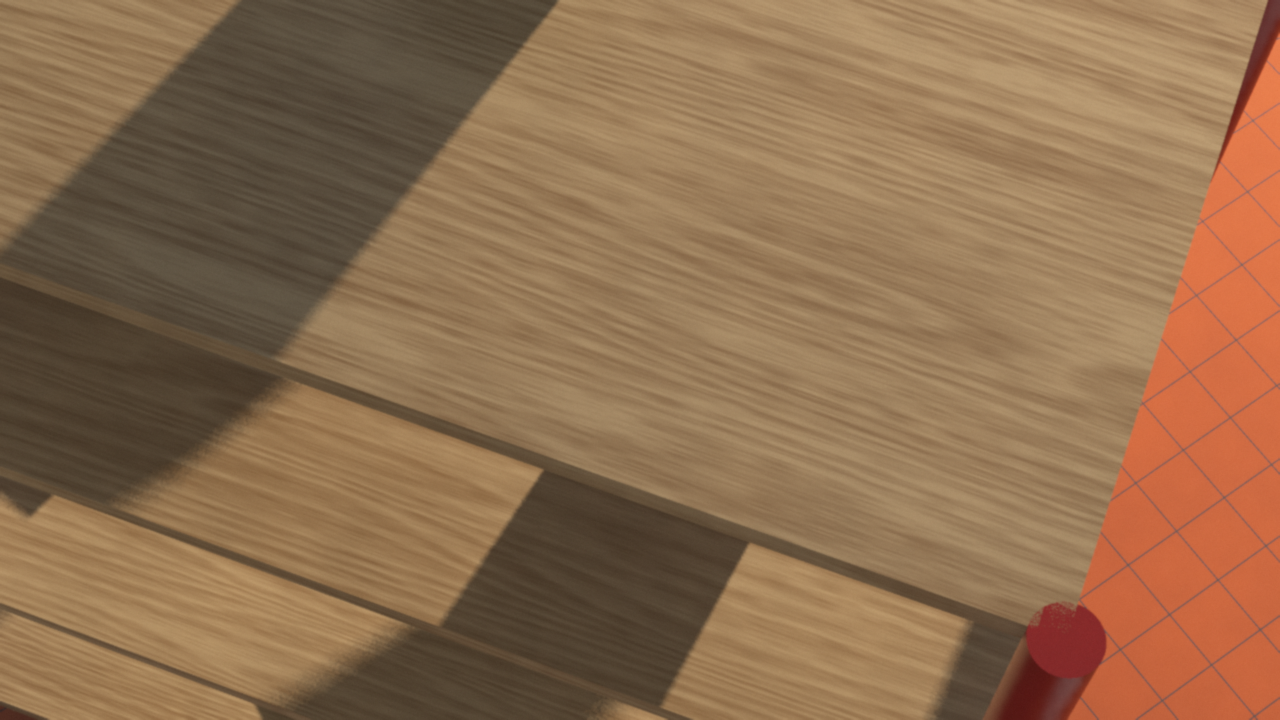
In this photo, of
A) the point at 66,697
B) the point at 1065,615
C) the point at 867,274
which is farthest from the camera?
the point at 66,697

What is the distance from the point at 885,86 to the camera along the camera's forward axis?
739mm

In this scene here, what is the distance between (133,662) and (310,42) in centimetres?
57.4

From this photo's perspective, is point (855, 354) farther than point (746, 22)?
No

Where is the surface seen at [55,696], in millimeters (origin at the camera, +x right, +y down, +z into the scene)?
(-288, 166, 1229)

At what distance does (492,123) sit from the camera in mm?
731

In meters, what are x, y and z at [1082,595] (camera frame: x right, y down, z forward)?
(0.226, 0.120, 1.274)

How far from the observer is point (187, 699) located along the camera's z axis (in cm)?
123.0

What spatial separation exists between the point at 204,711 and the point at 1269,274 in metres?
0.612

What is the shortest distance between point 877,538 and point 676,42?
167 mm

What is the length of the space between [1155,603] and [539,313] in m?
0.653

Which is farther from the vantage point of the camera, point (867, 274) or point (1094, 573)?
point (1094, 573)

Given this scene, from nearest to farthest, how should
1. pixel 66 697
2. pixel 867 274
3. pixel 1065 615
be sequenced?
pixel 1065 615, pixel 867 274, pixel 66 697

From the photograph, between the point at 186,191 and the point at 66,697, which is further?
the point at 66,697

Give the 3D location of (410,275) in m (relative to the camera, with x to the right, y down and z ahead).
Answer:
(-0.065, -0.024, 0.709)

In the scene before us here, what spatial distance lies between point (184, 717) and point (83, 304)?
55.2 cm

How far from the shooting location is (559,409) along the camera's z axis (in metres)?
0.692

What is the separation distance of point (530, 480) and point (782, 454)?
21.1 centimetres

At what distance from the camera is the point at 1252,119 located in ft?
4.583

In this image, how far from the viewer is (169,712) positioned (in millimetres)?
1227

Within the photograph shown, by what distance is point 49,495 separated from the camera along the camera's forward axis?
1.076 m

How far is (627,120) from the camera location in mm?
732

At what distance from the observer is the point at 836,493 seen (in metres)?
0.683
